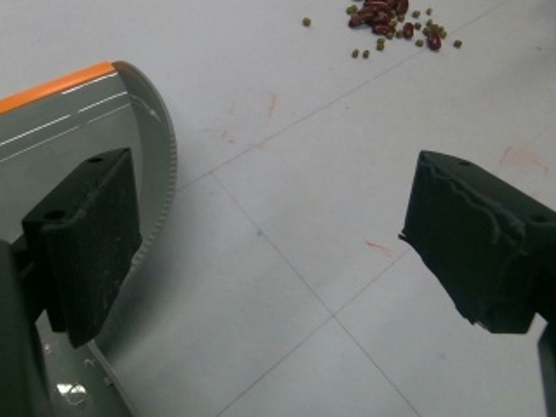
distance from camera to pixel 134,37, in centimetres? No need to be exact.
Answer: 24 centimetres
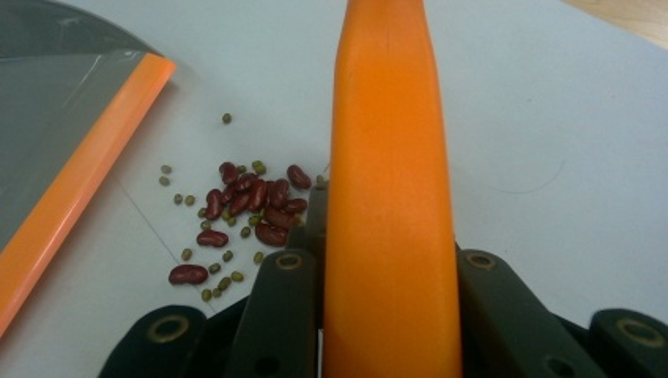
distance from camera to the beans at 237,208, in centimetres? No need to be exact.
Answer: 17 centimetres
